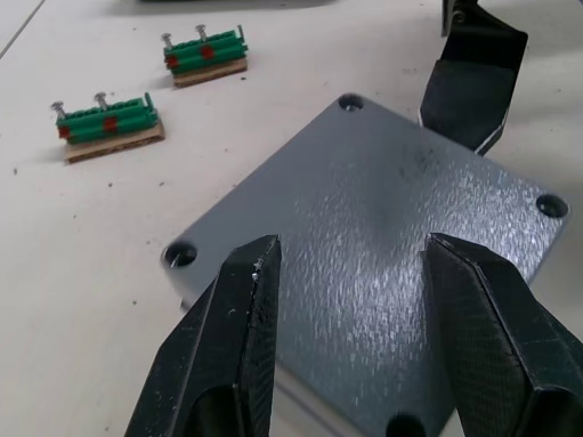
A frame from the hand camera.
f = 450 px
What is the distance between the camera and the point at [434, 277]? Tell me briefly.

That's 99 mm.

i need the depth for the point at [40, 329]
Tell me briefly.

Depth: 173 mm.

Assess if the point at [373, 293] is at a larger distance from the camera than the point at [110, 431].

no

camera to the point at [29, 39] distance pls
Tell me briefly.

I'd estimate 323 mm.

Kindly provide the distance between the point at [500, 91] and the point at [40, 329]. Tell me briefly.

Somewhere around 189 mm.

